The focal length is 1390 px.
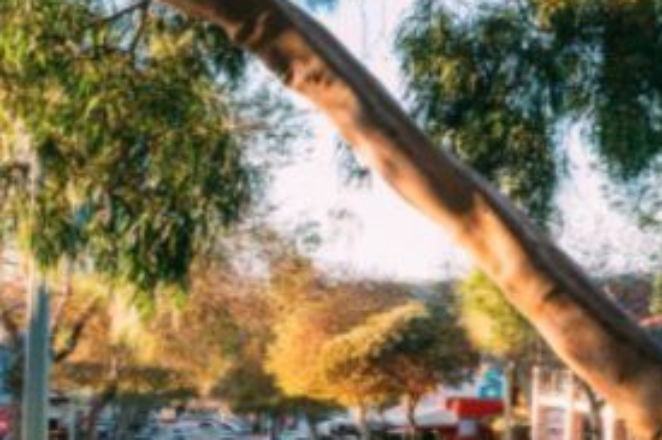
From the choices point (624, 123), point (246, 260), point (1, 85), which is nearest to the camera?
point (624, 123)

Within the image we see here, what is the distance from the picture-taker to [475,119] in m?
7.46

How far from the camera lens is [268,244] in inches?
1127

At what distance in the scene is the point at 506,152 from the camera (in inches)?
292

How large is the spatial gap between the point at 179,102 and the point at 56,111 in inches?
26.4

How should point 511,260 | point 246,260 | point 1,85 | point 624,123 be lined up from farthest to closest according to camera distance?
point 246,260, point 1,85, point 624,123, point 511,260

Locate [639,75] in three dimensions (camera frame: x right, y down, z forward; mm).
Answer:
(1619, -759, 7241)

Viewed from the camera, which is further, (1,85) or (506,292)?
(1,85)

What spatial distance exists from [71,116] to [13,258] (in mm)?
13199

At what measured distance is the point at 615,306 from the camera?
4439mm

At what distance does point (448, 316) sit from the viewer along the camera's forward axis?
57.1m

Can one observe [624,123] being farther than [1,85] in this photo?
No

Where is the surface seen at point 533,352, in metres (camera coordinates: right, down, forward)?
(6.34, 4.15, 43.52)

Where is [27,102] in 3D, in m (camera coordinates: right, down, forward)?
(-1.75, -0.68, 8.18)

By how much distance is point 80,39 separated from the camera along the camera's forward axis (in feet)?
26.0

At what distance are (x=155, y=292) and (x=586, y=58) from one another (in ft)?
8.67

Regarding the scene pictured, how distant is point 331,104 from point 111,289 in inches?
116

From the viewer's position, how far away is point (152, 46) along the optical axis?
8.41 m

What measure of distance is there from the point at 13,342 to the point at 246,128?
2003 cm

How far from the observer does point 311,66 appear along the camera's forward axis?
4954 millimetres

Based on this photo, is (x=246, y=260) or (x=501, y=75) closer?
(x=501, y=75)

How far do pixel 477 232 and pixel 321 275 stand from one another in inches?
2090

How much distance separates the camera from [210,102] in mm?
8210
